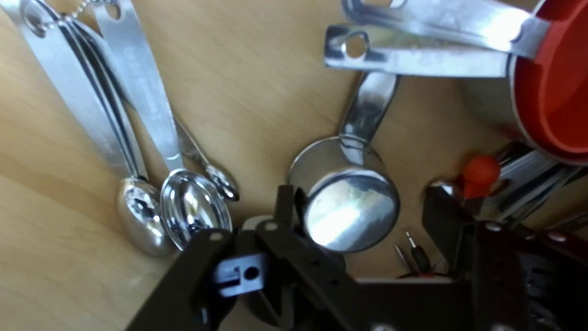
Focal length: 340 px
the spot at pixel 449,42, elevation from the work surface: 4.2 centimetres
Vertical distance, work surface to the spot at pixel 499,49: 4.4 centimetres
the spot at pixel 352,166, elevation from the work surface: 2.7 centimetres
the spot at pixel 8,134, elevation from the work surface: 0.0 centimetres
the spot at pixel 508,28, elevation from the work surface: 4.5 centimetres
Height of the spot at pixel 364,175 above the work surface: 3.1 centimetres
